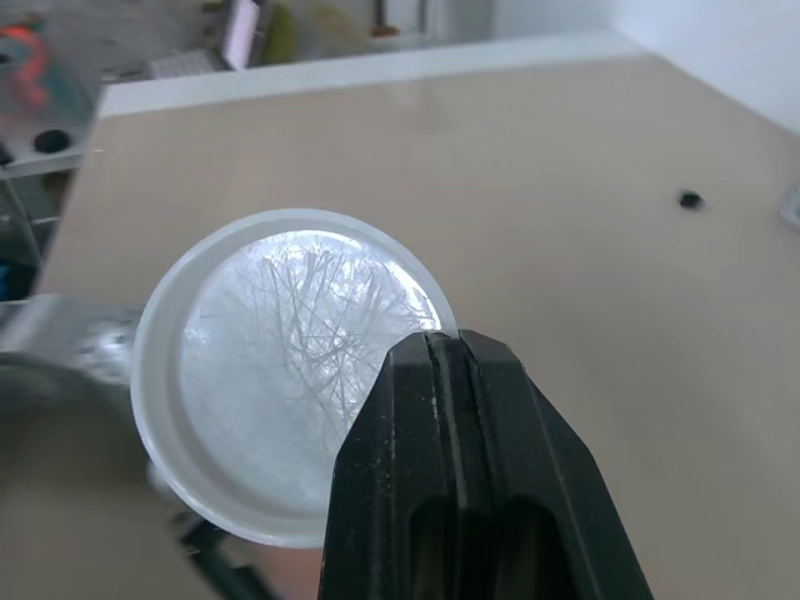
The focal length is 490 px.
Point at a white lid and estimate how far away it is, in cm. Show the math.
Position in the image: (265, 336)
Edges: (185, 500), (361, 222)
Apparent span = sqrt((361 - 185)^2 + (500 - 222)^2) = 329 px
True span: about 6.9 cm
Distance = focal length * true span / apparent span = 490 * 6.9 / 329 = 10.3 cm
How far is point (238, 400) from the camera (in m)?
0.112
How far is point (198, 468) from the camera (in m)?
0.105
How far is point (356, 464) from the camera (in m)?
0.063
